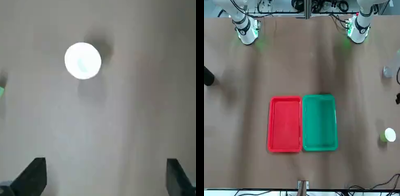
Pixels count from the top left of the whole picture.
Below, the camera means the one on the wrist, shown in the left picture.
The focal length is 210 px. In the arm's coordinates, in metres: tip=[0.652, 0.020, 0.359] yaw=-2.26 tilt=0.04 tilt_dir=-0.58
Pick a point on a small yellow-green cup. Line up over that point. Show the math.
Small yellow-green cup: pixel (82, 61)
Going straight down, the gripper lands at: (118, 102)
Gap right in the image ≈ -0.072 m
Gap up in the image ≈ 0.096 m
Image right, in the arm's axes = (cos(yaw), sin(yaw)) = (cos(-2.26), sin(-2.26)) = (-0.636, -0.772)
Image up, in the arm's axes = (-sin(yaw), cos(yaw)) = (0.772, -0.636)
Move = gap right × image right + gap up × image up = -0.072 × (-0.636, -0.772) + 0.096 × (0.772, -0.636) = (0.120, -0.005) m
Target = tip + move = (0.652, 0.020) + (0.120, -0.005) = (0.772, 0.015) m
Distance to move = √(0.120² + (-0.005)²) = 0.120 m
Lined up before moving (within 0.02 m)? 0.120 ≥ 0.02, so no
